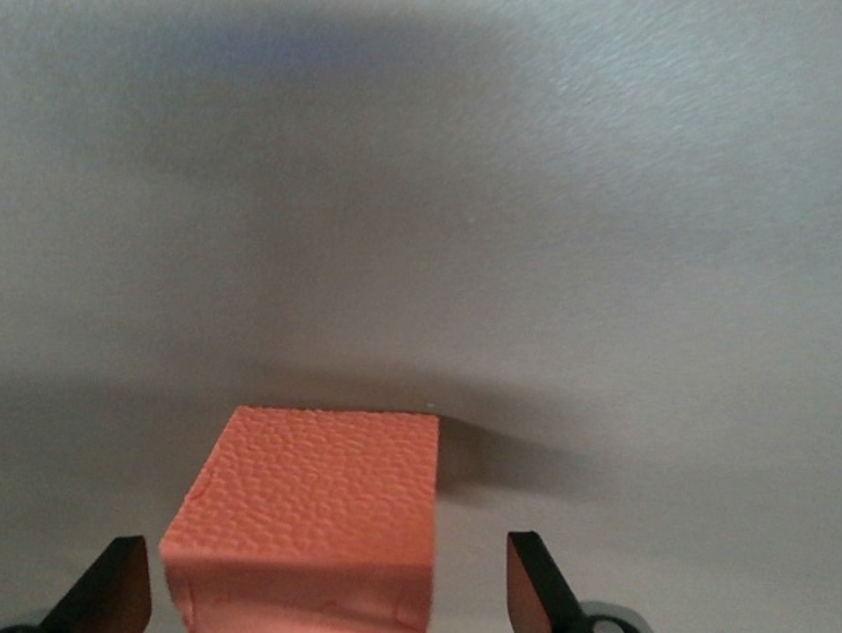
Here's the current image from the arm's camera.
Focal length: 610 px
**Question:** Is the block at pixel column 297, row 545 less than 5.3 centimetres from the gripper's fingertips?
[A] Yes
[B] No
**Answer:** [A] Yes

